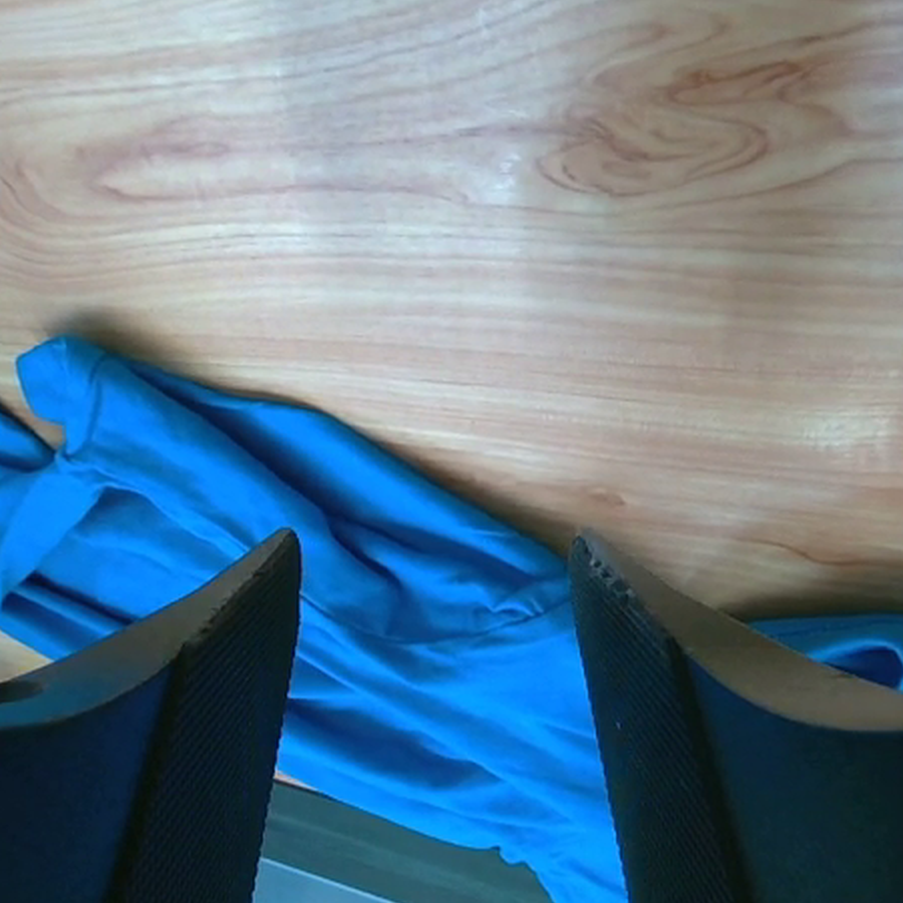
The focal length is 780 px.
The blue cloth at (436, 711) lies roughly 5 inches from the fingertips.
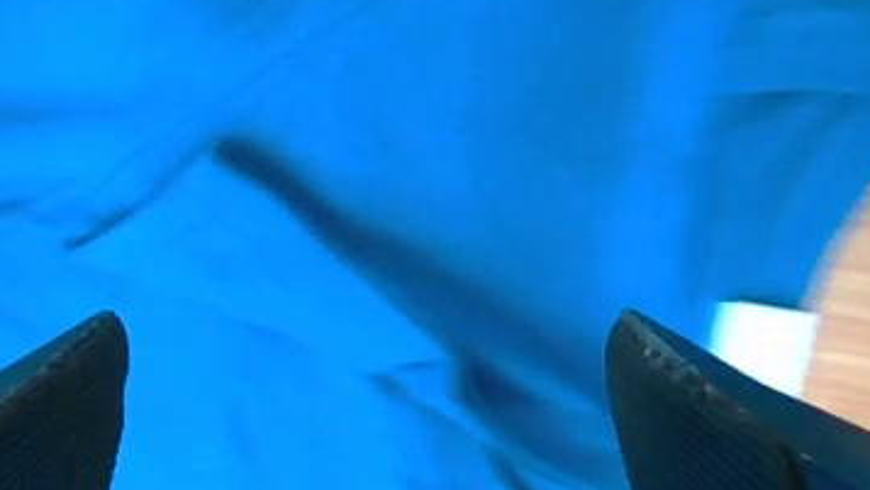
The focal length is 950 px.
The cloth at (564, 62) lies roughly 5 inches from the fingertips.
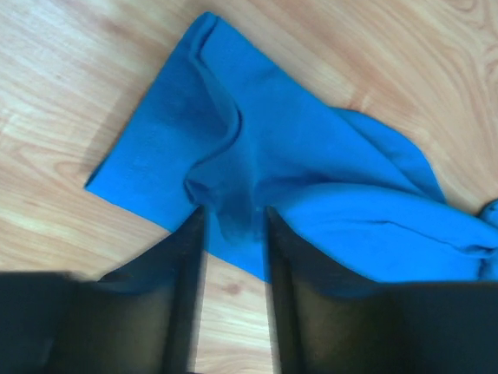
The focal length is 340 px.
The blue cloth at (226, 135) lies roughly 3 inches from the fingertips.
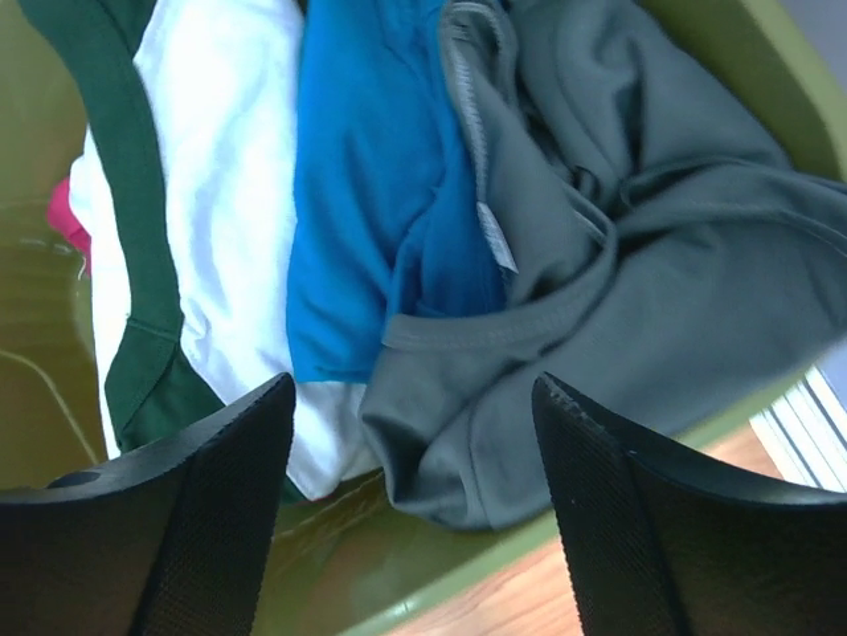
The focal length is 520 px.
The blue cloth at (389, 241) lies roughly 3 inches from the fingertips.
